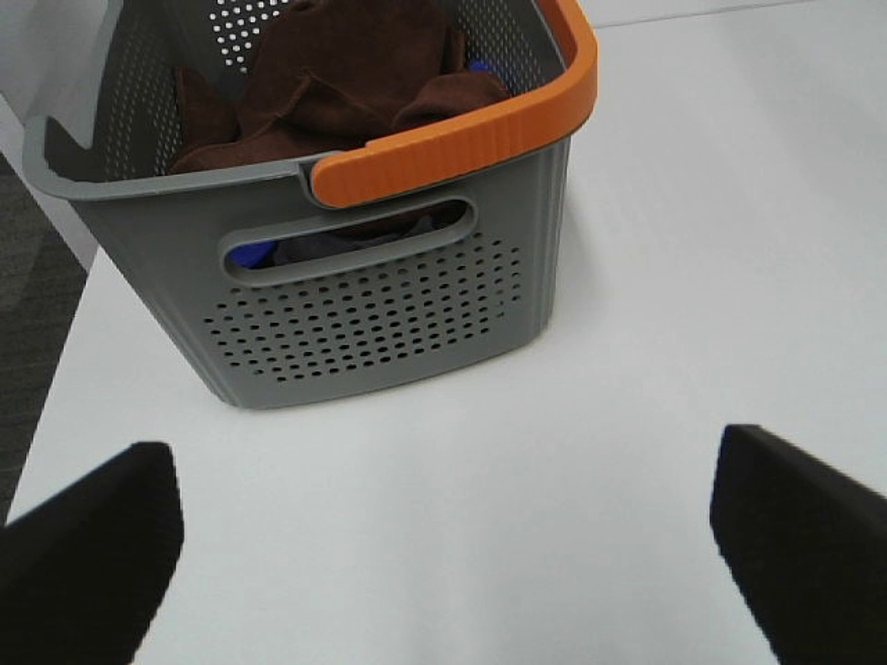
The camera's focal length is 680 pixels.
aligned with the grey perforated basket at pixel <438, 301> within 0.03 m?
no
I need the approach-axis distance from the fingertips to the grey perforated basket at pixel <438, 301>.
Close to 24.9 cm.
